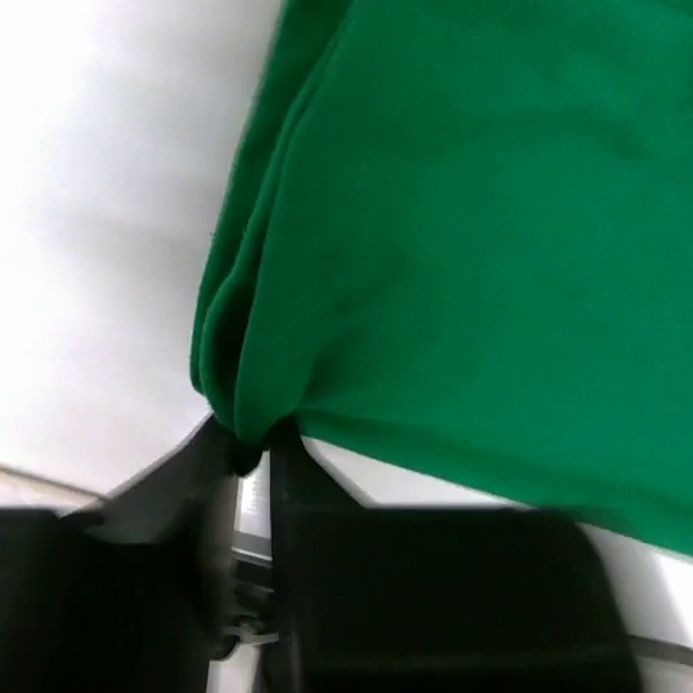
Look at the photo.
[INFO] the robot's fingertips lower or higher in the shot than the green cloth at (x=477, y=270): lower
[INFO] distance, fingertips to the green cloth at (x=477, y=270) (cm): 6.6
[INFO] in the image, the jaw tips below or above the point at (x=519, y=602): above
